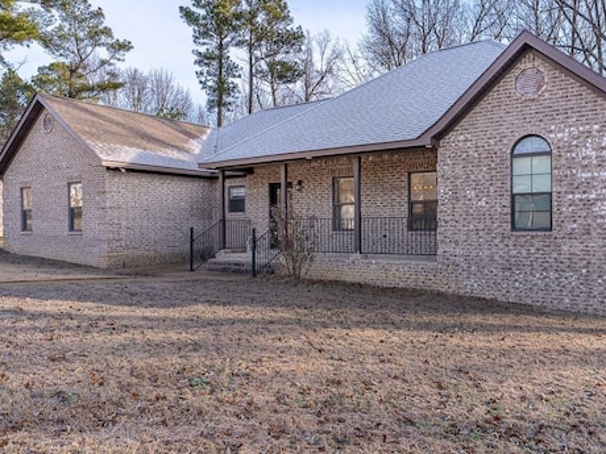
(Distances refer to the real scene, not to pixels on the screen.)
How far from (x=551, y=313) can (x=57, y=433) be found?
26.1 feet

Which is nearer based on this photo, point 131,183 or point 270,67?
point 131,183

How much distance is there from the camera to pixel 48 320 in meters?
7.63

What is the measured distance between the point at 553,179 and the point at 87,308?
27.1 ft

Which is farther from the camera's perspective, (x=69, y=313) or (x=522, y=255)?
(x=522, y=255)

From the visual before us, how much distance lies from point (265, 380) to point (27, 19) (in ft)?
89.7

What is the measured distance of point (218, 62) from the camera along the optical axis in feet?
109

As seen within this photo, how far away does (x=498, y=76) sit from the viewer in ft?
32.6

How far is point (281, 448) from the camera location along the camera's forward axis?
377 cm

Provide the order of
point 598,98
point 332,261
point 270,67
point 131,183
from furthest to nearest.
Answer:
1. point 270,67
2. point 131,183
3. point 332,261
4. point 598,98

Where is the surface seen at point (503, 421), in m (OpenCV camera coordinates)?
(1.62, 1.57, 4.21)

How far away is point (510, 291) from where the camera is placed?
9.91 metres

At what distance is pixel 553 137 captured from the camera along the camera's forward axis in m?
9.39

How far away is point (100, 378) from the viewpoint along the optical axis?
512cm

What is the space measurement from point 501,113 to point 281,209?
5303mm

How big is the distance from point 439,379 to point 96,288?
26.1ft

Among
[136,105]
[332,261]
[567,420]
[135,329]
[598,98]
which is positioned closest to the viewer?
[567,420]

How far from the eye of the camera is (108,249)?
51.1 ft

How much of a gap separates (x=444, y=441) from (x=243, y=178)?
14.1 meters

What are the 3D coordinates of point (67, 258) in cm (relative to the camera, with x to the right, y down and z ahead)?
(-729, 99, 1699)

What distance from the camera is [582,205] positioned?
907 cm

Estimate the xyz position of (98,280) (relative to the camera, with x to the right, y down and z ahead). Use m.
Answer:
(-4.77, 1.26, 12.71)

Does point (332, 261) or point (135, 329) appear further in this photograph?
point (332, 261)
